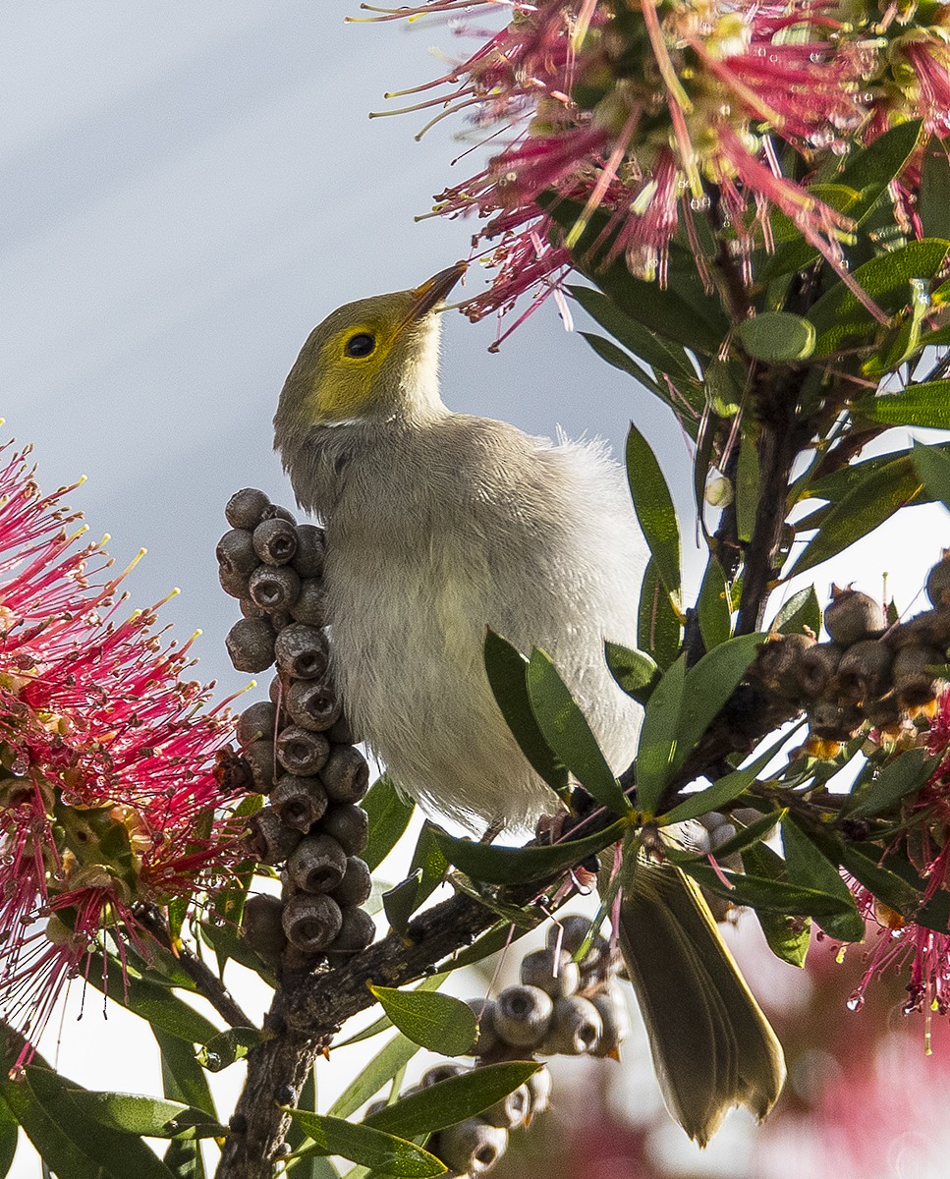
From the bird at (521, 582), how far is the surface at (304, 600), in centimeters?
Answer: Approximately 3.8 cm.
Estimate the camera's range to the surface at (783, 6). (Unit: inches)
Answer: Approximately 8.8 in.
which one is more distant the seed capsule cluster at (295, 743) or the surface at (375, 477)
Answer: The surface at (375, 477).
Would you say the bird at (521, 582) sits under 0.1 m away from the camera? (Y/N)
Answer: N.
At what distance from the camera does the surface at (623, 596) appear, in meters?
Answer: Approximately 0.347 m.
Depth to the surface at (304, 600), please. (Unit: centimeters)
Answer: Approximately 32.0 cm.
